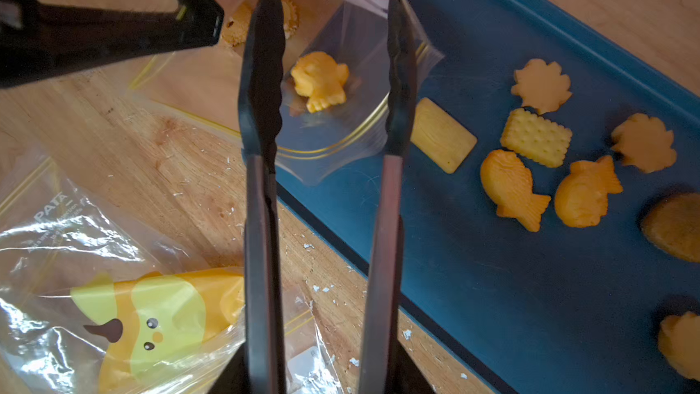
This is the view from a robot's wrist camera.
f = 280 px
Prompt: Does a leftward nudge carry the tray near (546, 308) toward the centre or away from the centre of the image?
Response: toward the centre

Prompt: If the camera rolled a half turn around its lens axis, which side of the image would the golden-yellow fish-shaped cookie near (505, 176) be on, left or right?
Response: left

